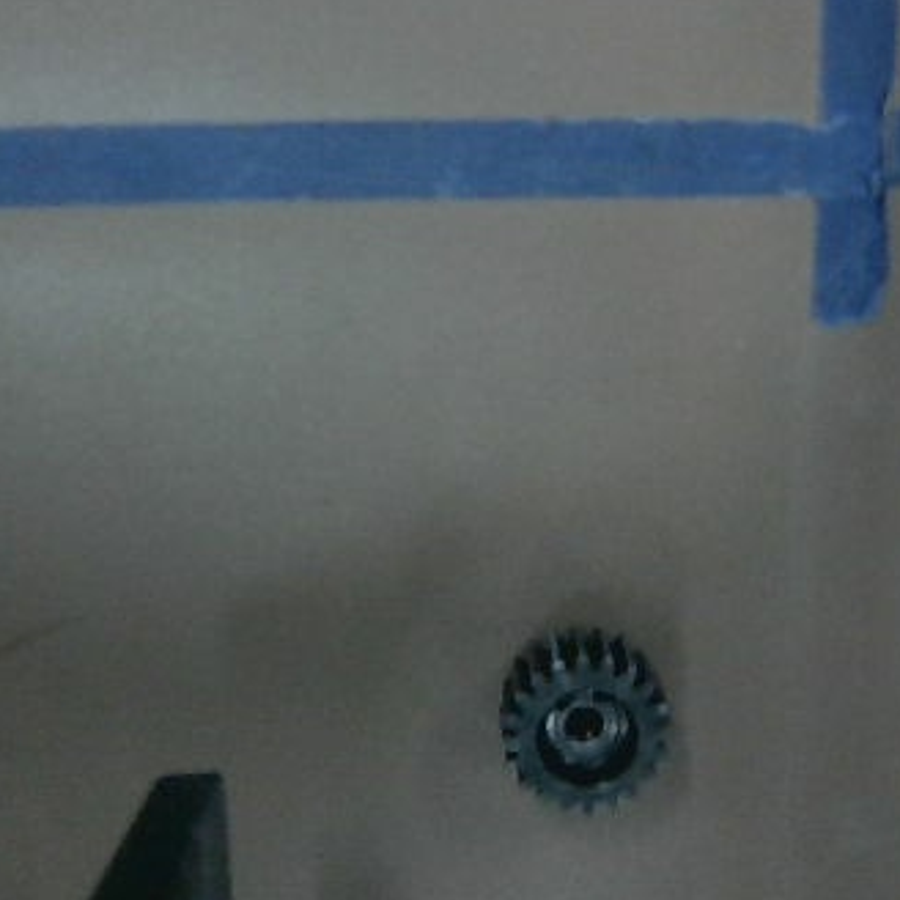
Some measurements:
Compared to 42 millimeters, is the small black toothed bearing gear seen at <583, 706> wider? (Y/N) N
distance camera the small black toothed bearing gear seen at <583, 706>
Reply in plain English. It's roughly 167 millimeters from the lens.
